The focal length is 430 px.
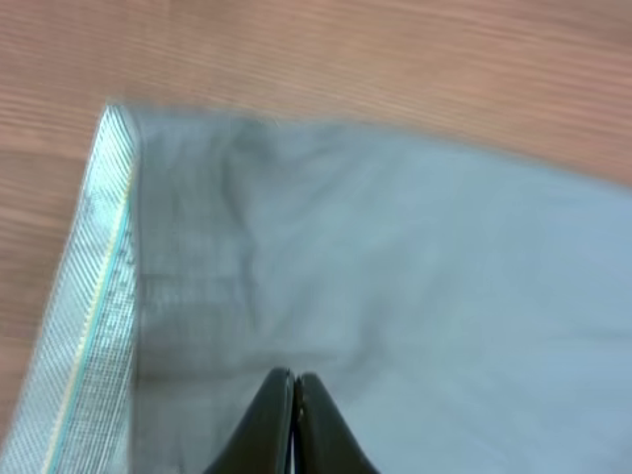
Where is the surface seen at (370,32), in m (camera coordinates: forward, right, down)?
(0.244, 0.031, -0.116)

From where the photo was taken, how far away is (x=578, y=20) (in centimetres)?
28.3

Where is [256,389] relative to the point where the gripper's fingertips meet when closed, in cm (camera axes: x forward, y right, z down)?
(10.8, -2.4, 3.9)

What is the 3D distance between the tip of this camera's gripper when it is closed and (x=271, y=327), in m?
0.12

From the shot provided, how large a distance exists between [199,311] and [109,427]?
63 millimetres

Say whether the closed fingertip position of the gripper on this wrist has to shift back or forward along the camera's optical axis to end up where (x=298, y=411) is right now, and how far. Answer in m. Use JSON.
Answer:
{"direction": "back", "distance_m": 0.019}

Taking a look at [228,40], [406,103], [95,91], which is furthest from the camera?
[406,103]

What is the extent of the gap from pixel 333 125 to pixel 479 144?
8.8 cm

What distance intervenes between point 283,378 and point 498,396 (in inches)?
7.46

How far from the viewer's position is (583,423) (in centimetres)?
24.1

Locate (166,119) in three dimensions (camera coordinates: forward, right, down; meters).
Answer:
(0.209, -0.074, -0.059)

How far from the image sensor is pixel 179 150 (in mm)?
208

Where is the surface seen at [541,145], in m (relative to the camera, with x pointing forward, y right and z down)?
(0.263, 0.136, -0.055)

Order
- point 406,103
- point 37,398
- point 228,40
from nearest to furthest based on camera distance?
point 37,398, point 228,40, point 406,103

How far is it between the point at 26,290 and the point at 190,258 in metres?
0.07

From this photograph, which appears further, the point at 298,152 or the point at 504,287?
the point at 504,287

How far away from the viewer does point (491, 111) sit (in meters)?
0.26

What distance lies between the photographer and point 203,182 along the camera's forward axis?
0.686 feet

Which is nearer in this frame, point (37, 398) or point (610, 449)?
point (37, 398)

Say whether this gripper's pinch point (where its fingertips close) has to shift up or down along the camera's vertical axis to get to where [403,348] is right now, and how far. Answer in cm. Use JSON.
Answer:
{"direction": "down", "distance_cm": 2.4}

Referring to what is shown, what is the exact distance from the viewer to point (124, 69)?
207 millimetres

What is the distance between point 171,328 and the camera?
19.7cm

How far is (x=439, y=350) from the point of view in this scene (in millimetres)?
229

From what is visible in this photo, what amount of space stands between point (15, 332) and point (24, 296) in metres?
0.02

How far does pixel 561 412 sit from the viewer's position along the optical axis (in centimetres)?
23.9

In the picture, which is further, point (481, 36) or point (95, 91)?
point (481, 36)

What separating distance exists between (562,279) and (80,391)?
26.2 centimetres
